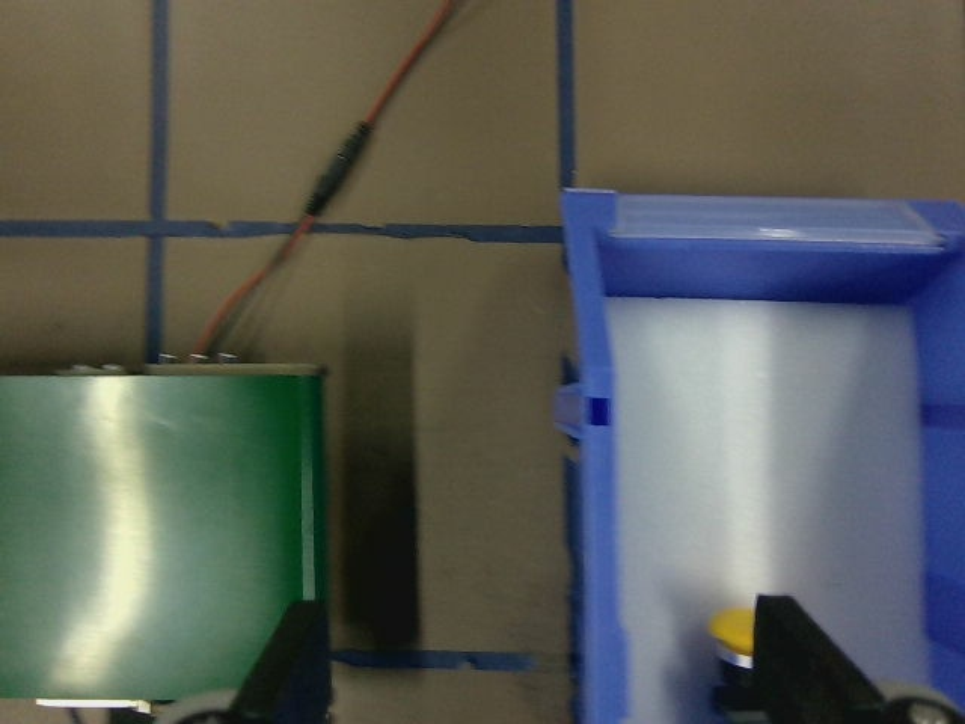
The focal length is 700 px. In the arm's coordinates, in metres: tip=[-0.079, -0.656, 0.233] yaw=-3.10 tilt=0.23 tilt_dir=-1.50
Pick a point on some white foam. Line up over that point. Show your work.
White foam: at (769, 471)
Going straight down, the gripper lands at: (513, 513)
Gap right in the picture ≈ 0.133 m
Gap up in the picture ≈ 0.021 m
Picture right, in the arm's axes = (cos(yaw), sin(yaw)) = (cos(-3.10), sin(-3.10)) = (-0.999, -0.042)
Picture up, in the arm's axes = (-sin(yaw), cos(yaw)) = (0.042, -0.999)
Move = gap right * picture right + gap up * picture up = 0.133 * (-0.999, -0.042) + 0.021 * (0.042, -0.999) = (-0.132, -0.027) m
Goal = tip + move = (-0.079, -0.656) + (-0.132, -0.027) = (-0.211, -0.683) m
Distance to move = sqrt((-0.132)^2 + (-0.027)^2) = 0.135 m
Lined up before moving (within 0.02 m)? 0.135 >= 0.02, so no
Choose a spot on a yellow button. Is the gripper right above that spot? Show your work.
Yellow button: at (732, 626)
Going straight down, the gripper lands at: (513, 513)
Gap right in the picture ≈ 0.106 m
Gap up in the picture ≈ -0.053 m
Picture right, in the arm's axes = (cos(yaw), sin(yaw)) = (cos(-3.10), sin(-3.10)) = (-0.999, -0.042)
Picture up, in the arm's axes = (-sin(yaw), cos(yaw)) = (0.042, -0.999)
Move = gap right * picture right + gap up * picture up = 0.106 * (-0.999, -0.042) + (-0.053) * (0.042, -0.999) = (-0.108, 0.048) m
Goal = tip + move = (-0.079, -0.656) + (-0.108, 0.048) = (-0.187, -0.608) m
Distance to move = sqrt((-0.108)^2 + 0.048^2) = 0.118 m
Lined up (within 0.02 m)? 0.118 >= 0.02, so no
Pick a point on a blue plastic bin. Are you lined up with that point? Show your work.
Blue plastic bin: at (775, 249)
Going straight down, the gripper lands at: (513, 513)
Gap right in the picture ≈ 0.127 m
Gap up in the picture ≈ 0.128 m
Picture right, in the arm's axes = (cos(yaw), sin(yaw)) = (cos(-3.10), sin(-3.10)) = (-0.999, -0.042)
Picture up, in the arm's axes = (-sin(yaw), cos(yaw)) = (0.042, -0.999)
Move = gap right * picture right + gap up * picture up = 0.127 * (-0.999, -0.042) + 0.128 * (0.042, -0.999) = (-0.121, -0.133) m
Goal = tip + move = (-0.079, -0.656) + (-0.121, -0.133) = (-0.200, -0.789) m
Distance to move = sqrt((-0.121)^2 + (-0.133)^2) = 0.180 m
Lined up (within 0.02 m)? 0.180 >= 0.02, so no
